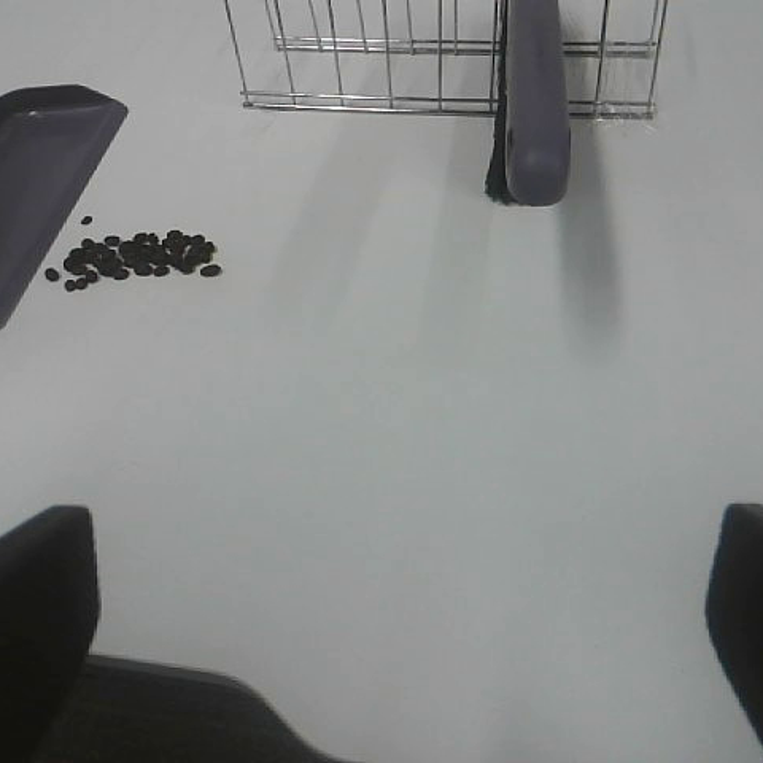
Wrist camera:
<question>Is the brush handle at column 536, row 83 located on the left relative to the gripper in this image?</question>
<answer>nope</answer>
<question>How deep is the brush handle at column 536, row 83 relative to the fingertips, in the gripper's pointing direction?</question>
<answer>273 mm</answer>
